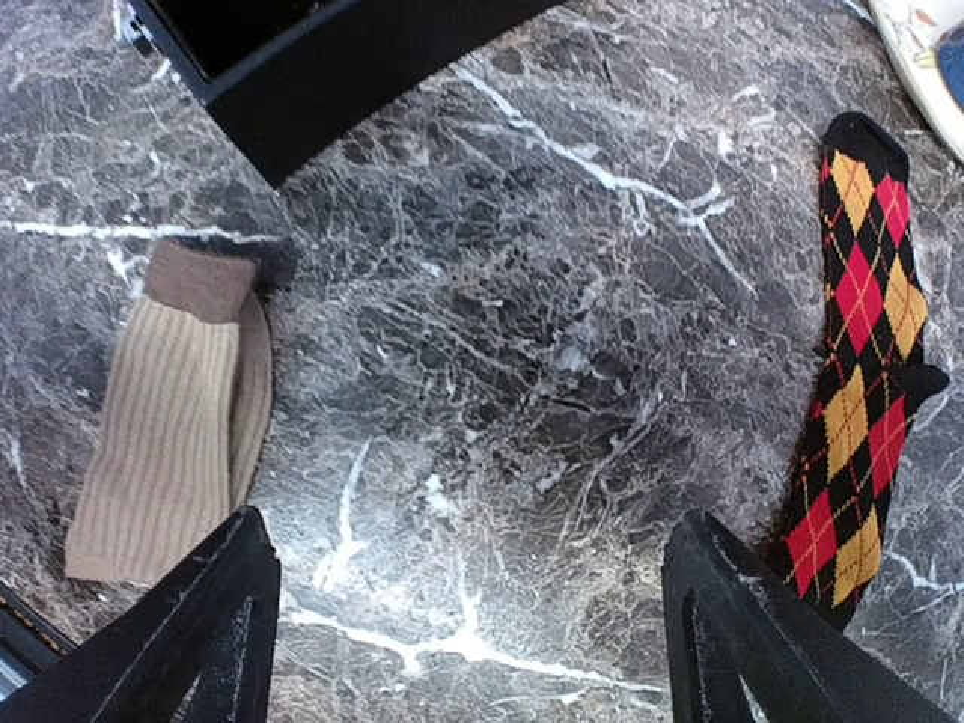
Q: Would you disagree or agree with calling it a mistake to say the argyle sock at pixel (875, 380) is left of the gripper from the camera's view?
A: agree
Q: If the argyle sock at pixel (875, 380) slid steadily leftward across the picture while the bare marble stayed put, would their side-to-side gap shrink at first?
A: yes
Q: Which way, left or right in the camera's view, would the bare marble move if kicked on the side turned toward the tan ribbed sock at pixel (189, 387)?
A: right
